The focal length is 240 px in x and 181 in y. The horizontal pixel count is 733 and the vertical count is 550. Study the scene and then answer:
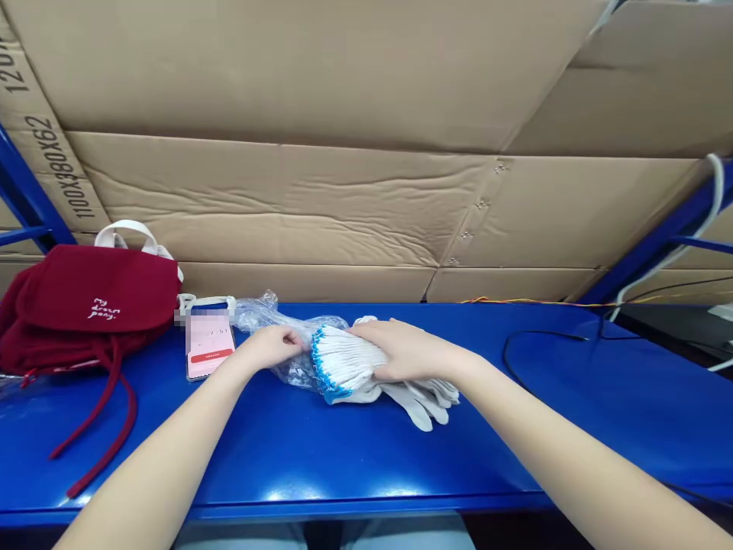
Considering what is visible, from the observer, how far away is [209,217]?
0.390 metres

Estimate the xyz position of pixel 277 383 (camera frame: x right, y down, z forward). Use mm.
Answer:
(-125, 206, 324)

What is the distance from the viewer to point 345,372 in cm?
31.0

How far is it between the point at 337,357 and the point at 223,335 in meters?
0.216

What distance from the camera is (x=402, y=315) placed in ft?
1.979

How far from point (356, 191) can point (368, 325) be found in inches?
11.70

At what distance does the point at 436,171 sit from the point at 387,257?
214 mm

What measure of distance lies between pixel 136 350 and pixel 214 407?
23.7 cm

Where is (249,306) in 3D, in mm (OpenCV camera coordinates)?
(-225, 83, 428)

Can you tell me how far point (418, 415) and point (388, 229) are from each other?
395mm

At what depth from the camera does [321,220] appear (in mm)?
450

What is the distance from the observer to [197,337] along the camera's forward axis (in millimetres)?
359

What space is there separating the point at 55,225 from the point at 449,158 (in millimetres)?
693

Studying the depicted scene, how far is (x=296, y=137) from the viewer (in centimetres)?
33.9

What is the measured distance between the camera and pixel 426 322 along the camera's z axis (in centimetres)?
58.1

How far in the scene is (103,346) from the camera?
0.836ft

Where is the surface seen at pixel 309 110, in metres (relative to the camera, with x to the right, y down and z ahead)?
(-0.077, -0.294, 0.320)

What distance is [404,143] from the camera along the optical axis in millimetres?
397
